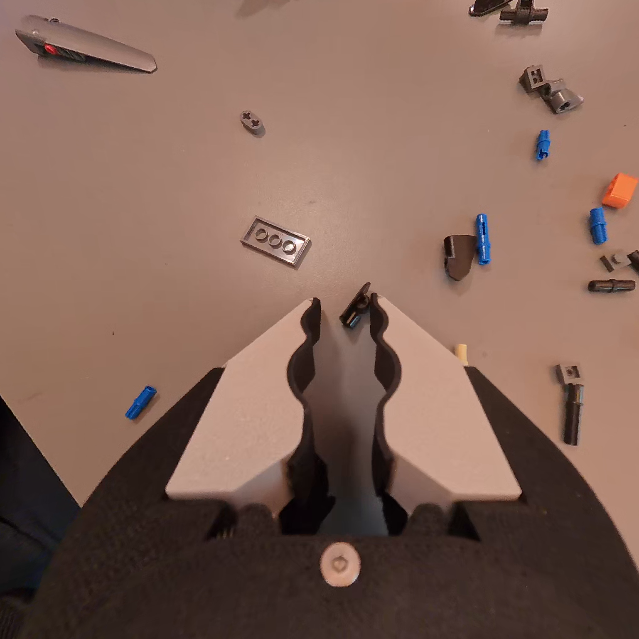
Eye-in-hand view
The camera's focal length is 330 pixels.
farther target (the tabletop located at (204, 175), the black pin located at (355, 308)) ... tabletop
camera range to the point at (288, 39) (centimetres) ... 21.1
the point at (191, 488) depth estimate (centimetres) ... 6.4
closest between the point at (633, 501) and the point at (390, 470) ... point at (390, 470)
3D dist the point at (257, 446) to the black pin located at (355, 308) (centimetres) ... 9.0
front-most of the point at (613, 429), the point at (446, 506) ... point at (446, 506)
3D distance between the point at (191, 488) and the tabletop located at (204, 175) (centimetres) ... 17.3
